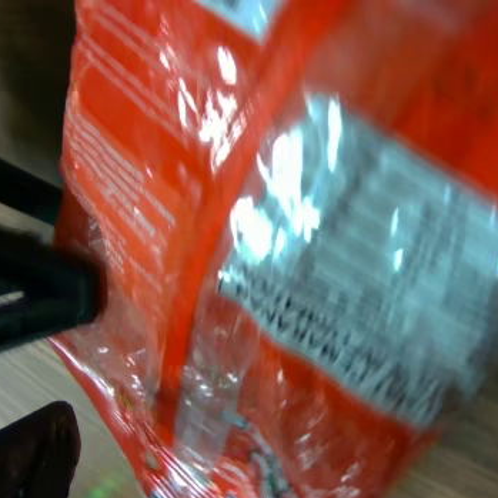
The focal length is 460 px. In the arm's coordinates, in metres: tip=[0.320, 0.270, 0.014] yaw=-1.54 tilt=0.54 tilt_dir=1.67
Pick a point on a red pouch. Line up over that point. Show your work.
Red pouch: pixel (455, 151)
Where the gripper would land: (299, 425)
Error right in the image: about 0.021 m
Error up in the image: about 0.057 m
Image right, in the arm's axes = (cos(yaw), sin(yaw)) = (cos(-1.54), sin(-1.54)) = (0.031, -1.000)
Image up, in the arm's axes = (-sin(yaw), cos(yaw)) = (1.000, 0.031)
Move = error right * image right + error up * image up = 0.021 * (0.031, -1.000) + 0.057 * (1.000, 0.031) = (0.058, -0.019) m
New position = tip + move = (0.320, 0.270) + (0.058, -0.019) = (0.378, 0.251) m
Length of the move = sqrt(0.058^2 + (-0.019)^2) = 0.061 m
Lined up before moving (within 0.02 m)? 0.061 >= 0.02, so no
